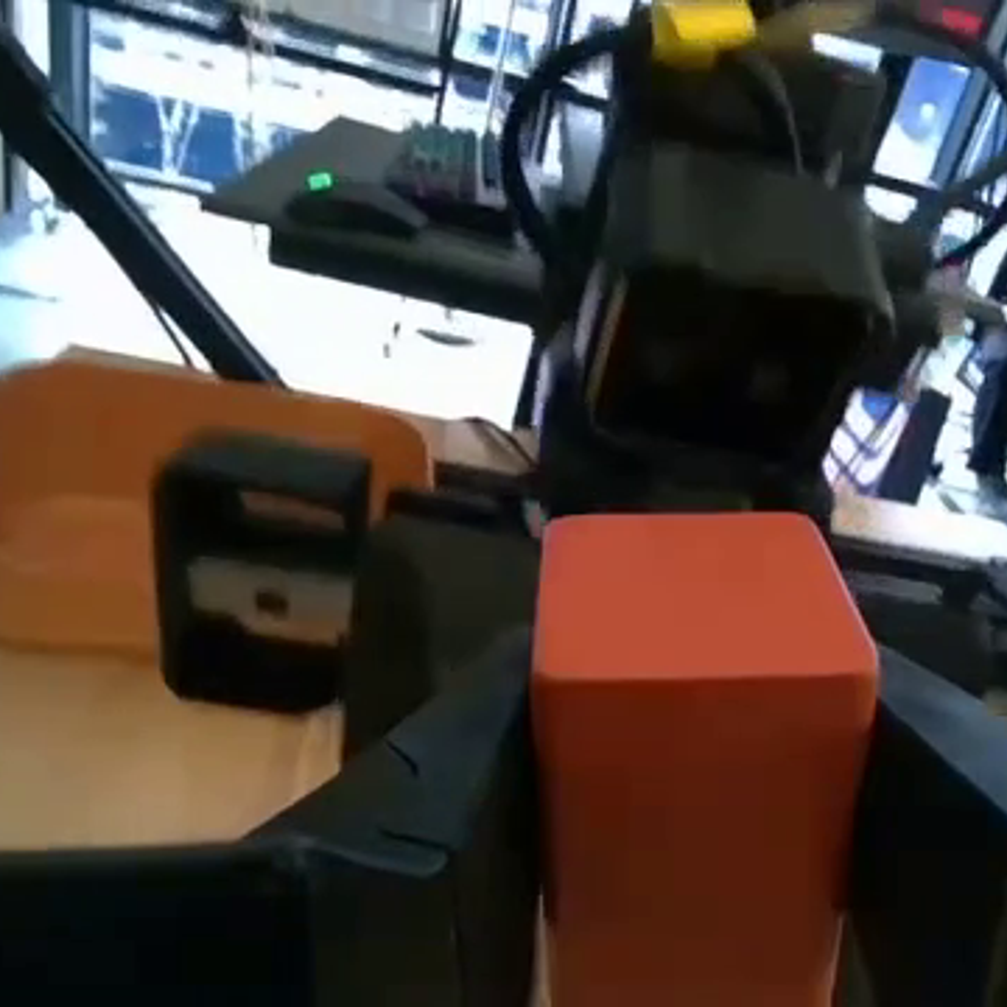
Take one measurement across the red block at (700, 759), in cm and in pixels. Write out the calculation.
Real size ≈ 2.9 cm
Edge pixels: (538, 759), (865, 759)
Size in the image = 865 − 538 = 327 px
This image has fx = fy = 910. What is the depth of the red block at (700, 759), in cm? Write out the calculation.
Depth = focal length × real size ÷ size in the image = 910 × 2.9 ÷ 327 = 8.1 cm
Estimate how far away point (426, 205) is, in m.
0.92
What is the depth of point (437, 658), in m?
0.13
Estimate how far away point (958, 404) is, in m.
3.28
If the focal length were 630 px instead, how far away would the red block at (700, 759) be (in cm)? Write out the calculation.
Depth = focal length × real size ÷ size in the image = 630 × 2.9 ÷ 327 = 5.6 cm
